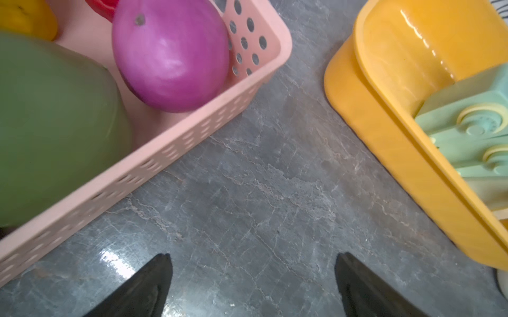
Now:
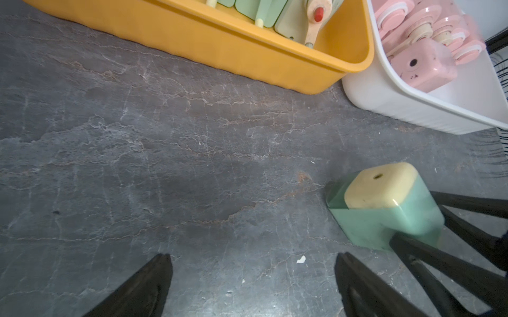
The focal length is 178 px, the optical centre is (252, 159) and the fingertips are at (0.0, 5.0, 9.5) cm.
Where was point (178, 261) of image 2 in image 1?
out of view
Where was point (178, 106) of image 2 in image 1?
[365, 201]
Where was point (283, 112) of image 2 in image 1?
[433, 254]
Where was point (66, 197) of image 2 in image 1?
[286, 225]
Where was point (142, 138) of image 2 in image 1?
[337, 212]
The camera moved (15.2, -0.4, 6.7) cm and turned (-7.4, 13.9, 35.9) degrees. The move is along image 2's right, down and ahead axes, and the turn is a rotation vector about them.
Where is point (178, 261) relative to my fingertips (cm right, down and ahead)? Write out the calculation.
Match in image 1: out of view, so can't triangulate
Depth ≈ 14.6 cm
Right of the camera ≈ -6.1 cm
Down from the camera ≈ 7.8 cm
From the fingertips = (right, down, depth) - fingertips = (-6.1, 7.8, 14.6) - (0.0, 5.0, 9.5) = (-6.1, 2.8, 5.1) cm
Would closing now pinch that exact spot? no
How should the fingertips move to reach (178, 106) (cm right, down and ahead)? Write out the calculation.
Match in image 1: (365, 201)
Lens distortion: small
With the camera's turn undone = (365, 201) rotated by (7.4, -13.9, -35.9) degrees = (310, 122)
Shift in x = 310 - 178 = 132 px
Pixels from centre = 310 - 252 = 58 px
Depth = (focal length × move right - pixels from centre × move ahead) / shift = (178 × 15.2 - 58 × 6.7) / 132 = (2705.6 - 388.6) / 132 = 2317 / 132 = 17.6 cm
Right of the camera ≈ -7.4 cm
Down from the camera ≈ -5.0 cm
From the fingertips = (right, down, depth) - fingertips = (-7.4, -5.0, 17.6) - (0.0, 5.0, 9.5) = (-7.4, -10.0, 8.1) cm
Would closing now pinch that exact spot? no
